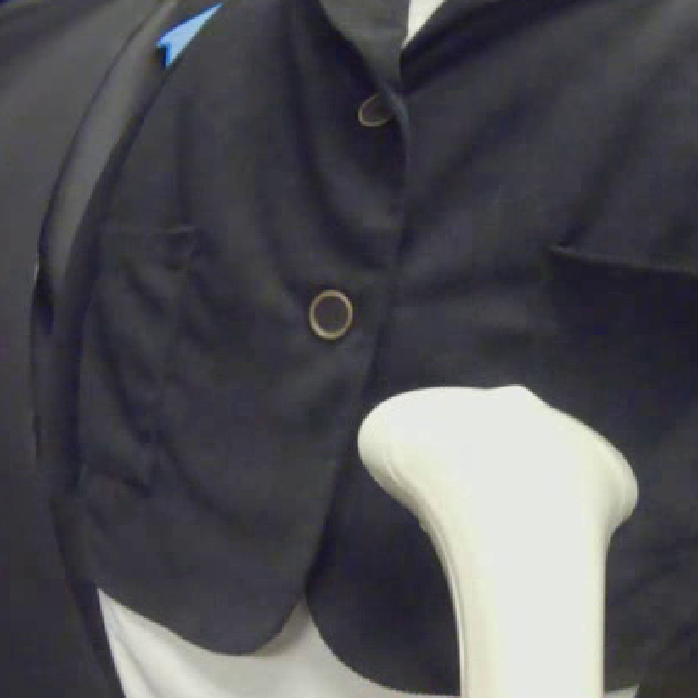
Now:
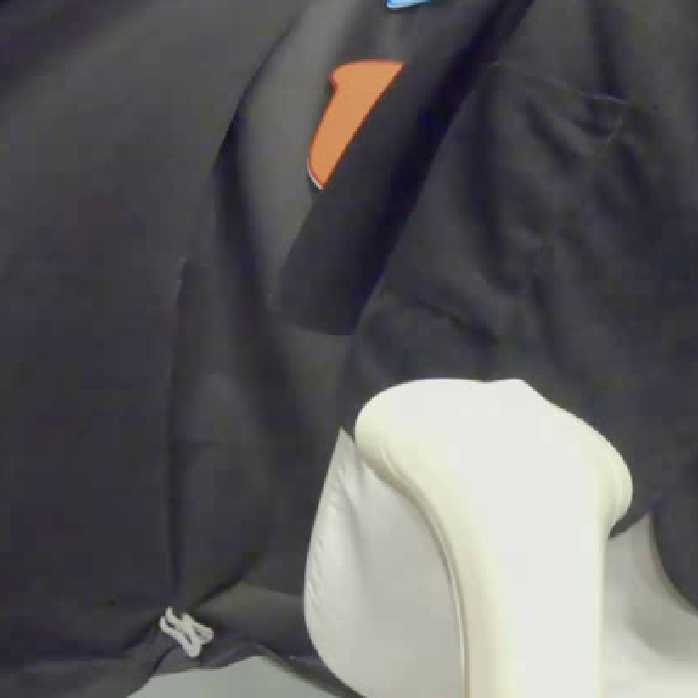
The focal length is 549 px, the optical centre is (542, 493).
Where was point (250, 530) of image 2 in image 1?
hidden
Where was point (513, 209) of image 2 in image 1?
[135, 367]
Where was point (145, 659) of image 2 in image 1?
out of view
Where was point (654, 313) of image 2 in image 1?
[245, 431]
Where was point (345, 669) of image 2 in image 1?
out of view
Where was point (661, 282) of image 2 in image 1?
[244, 400]
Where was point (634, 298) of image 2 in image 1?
[228, 421]
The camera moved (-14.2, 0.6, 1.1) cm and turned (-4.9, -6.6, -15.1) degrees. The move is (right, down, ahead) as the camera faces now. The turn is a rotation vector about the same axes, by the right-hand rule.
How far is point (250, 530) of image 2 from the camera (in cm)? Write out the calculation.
Same point in image 1: hidden, so can't triangulate
Estimated depth ~ 100.1 cm
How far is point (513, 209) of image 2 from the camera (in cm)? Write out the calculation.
Same point in image 1: (135, 367)
Lens distortion: too large to triangulate
Estimated depth ~ 21.7 cm
